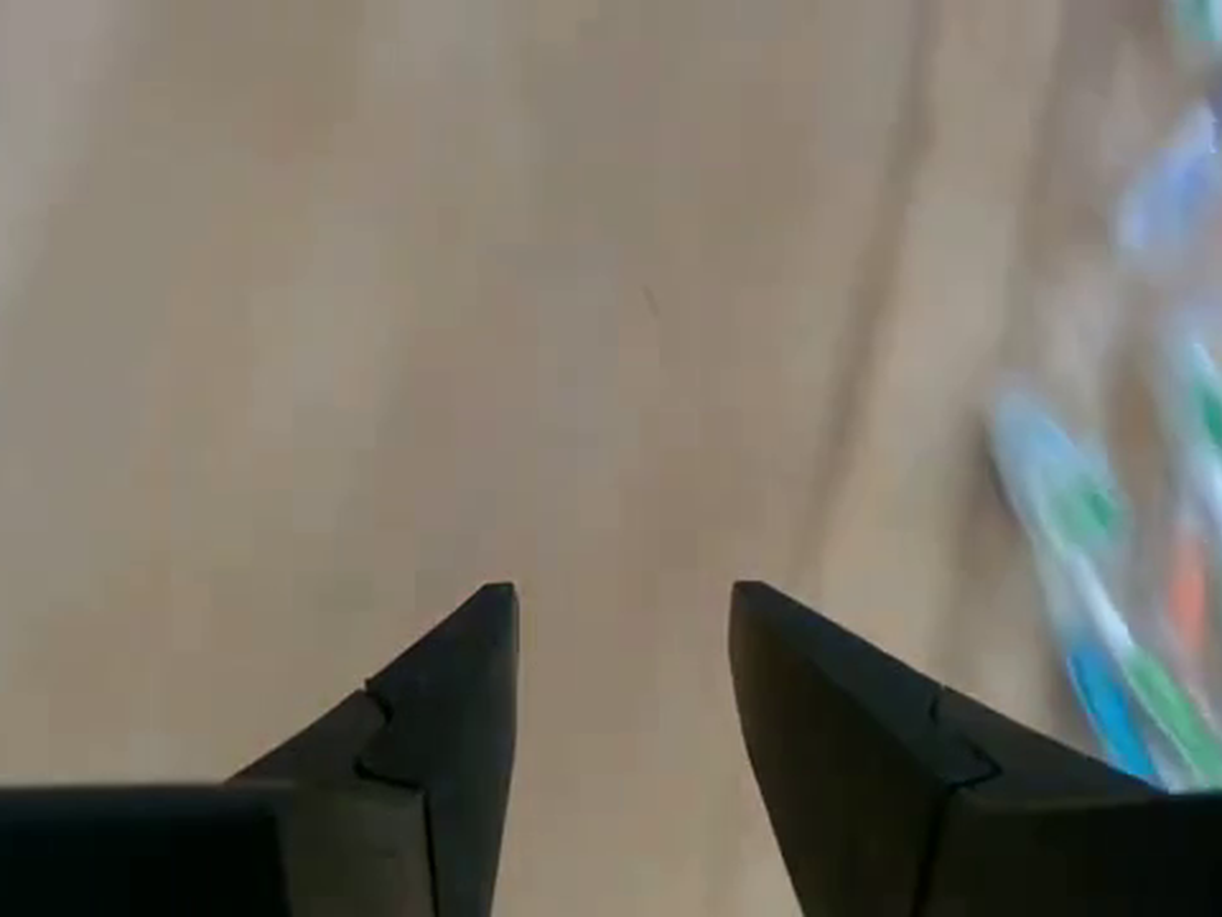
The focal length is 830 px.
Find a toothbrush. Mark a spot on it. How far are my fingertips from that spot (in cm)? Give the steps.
Where the fingertips would meet: at (620, 611), depth ≈ 11.0 cm
Toothbrush: at (1055, 475), depth ≈ 23.8 cm
Forward = object depth − fingertip depth = 23.8 − 11.0 = 12.8 cm
Right of the fingertips ≈ 13.9 cm
Down from the fingertips ≈ -1.7 cm
Distance = √(forward² + right² + down²) = √(12.8² + 13.9² + (-1.7)²) = 19.0 cm
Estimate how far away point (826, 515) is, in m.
0.214
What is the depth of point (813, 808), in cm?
8.0
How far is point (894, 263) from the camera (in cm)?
22.6
